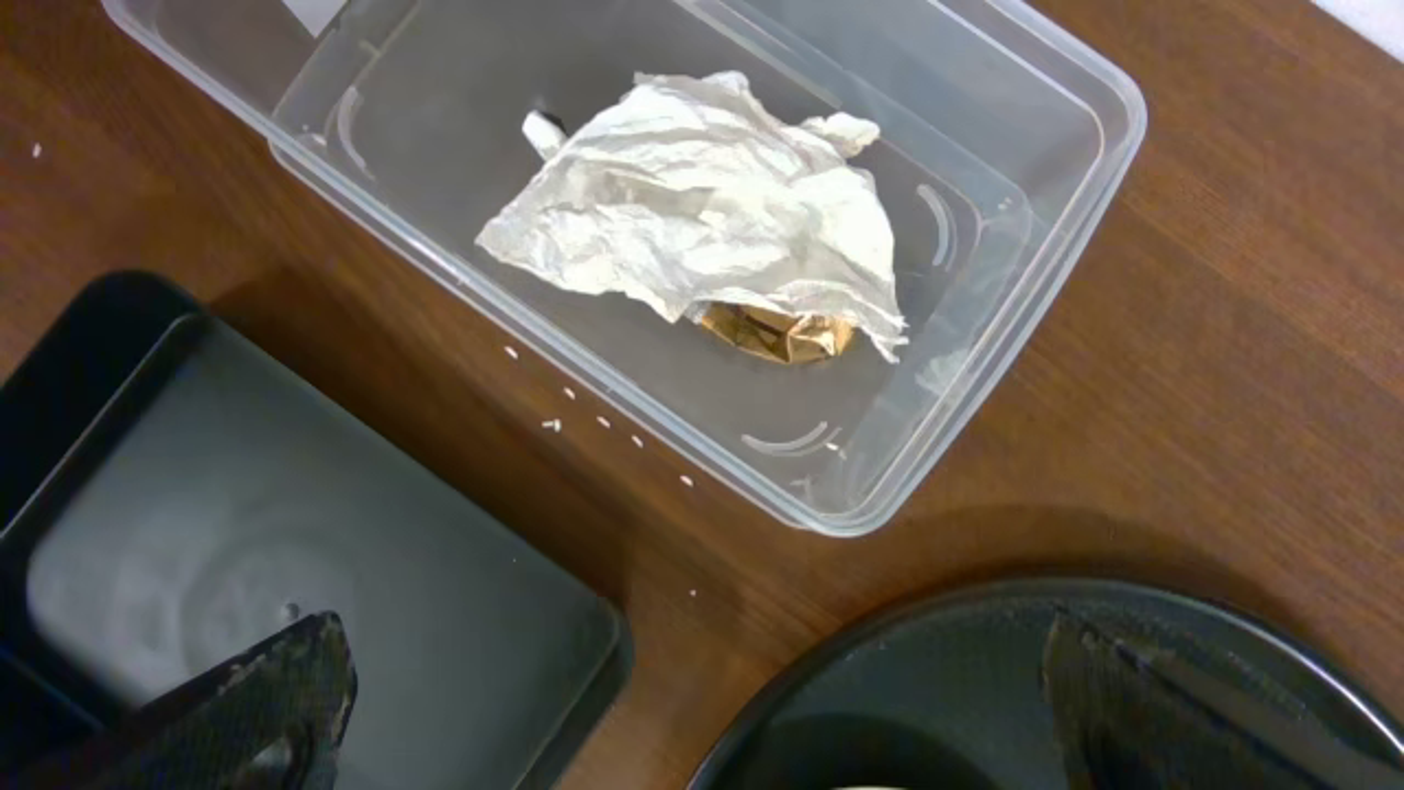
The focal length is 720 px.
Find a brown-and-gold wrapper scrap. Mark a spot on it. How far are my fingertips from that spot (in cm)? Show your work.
Where the fingertips would meet: at (698, 649), depth ~ 9.5 cm
Brown-and-gold wrapper scrap: at (782, 332), depth ~ 29.9 cm
Forward = object depth - fingertip depth = 29.9 - 9.5 = 20.4 cm
Right of the fingertips ~ 3.3 cm
Down from the fingertips ~ -6.1 cm
Distance = sqrt(forward**2 + right**2 + down**2) = sqrt(20.4**2 + 3.3**2 + (-6.1)**2) = 21.5 cm
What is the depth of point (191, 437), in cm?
32.1
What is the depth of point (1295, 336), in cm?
33.7
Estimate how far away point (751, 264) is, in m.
0.29
